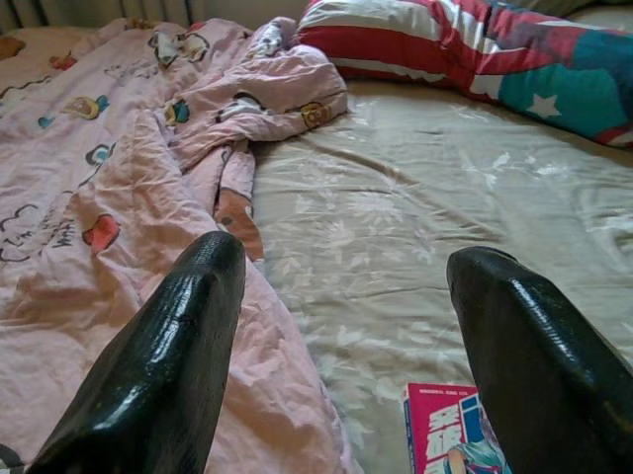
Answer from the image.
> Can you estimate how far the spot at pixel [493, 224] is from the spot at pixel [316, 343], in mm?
366 mm
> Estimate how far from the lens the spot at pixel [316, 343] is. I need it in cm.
44.8 cm
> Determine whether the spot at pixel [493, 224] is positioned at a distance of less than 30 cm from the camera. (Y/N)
N
